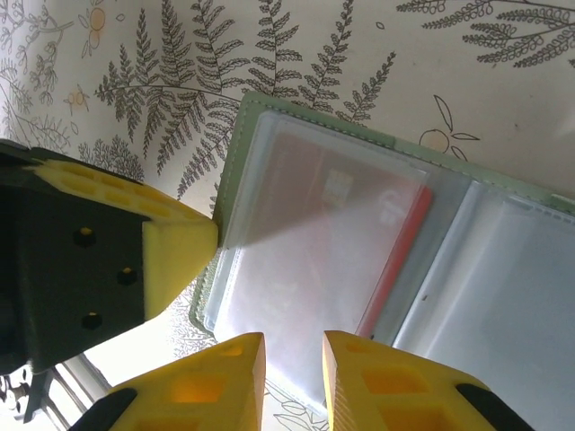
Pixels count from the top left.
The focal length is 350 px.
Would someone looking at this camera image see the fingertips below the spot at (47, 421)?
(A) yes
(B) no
(B)
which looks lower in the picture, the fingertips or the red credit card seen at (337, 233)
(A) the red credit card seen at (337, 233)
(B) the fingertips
(B)
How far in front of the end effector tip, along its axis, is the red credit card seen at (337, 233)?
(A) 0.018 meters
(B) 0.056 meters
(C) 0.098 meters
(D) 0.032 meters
(D)
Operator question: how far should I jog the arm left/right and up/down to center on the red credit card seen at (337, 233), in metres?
Right 0.014 meters, up 0.018 meters
